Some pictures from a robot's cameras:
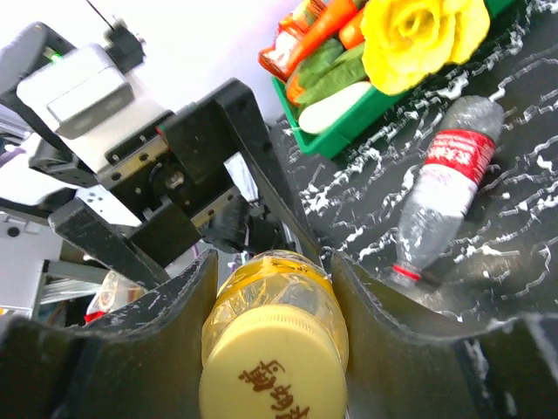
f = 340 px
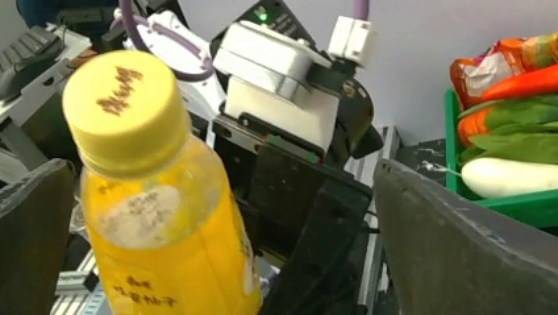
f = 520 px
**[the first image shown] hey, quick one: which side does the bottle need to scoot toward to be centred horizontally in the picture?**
Left.

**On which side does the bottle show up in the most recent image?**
Left.

